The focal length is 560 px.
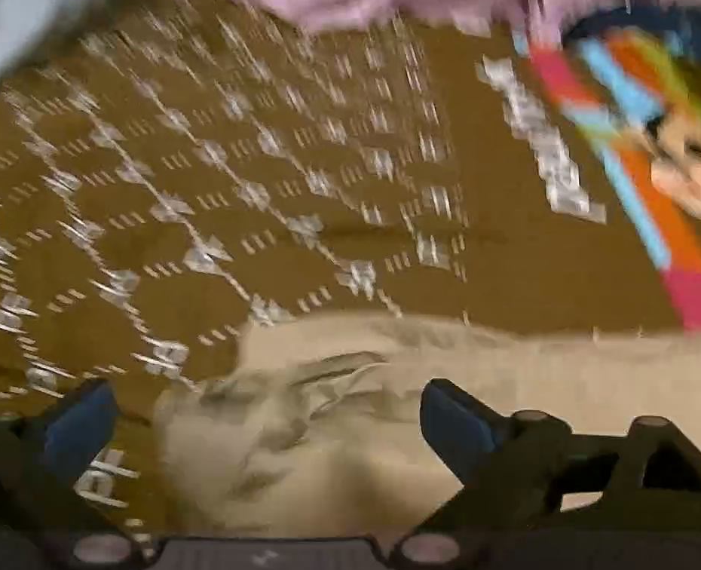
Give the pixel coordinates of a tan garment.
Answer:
(607,380)

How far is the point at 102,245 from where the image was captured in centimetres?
39.0

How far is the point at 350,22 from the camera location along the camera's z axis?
87.7cm

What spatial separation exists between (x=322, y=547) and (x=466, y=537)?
1.8 centimetres

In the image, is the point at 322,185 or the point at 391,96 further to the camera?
the point at 391,96

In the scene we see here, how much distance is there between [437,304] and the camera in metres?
0.41

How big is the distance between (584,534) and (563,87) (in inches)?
36.72

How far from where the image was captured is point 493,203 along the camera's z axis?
546mm

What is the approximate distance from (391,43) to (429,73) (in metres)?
0.12

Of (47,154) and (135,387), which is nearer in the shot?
(135,387)

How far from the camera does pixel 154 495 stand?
25.0 centimetres

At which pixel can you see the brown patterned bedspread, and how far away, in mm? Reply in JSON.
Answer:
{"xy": [111, 219], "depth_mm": 415}

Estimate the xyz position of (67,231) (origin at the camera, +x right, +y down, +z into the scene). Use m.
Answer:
(-0.218, -0.040, 0.393)

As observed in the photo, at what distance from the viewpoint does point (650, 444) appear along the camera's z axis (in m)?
0.09

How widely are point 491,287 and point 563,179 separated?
0.26 metres

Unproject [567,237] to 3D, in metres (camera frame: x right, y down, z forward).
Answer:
(0.217, -0.045, 0.528)

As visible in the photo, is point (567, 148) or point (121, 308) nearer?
point (121, 308)

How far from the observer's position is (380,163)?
1.835 feet

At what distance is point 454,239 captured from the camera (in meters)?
0.48
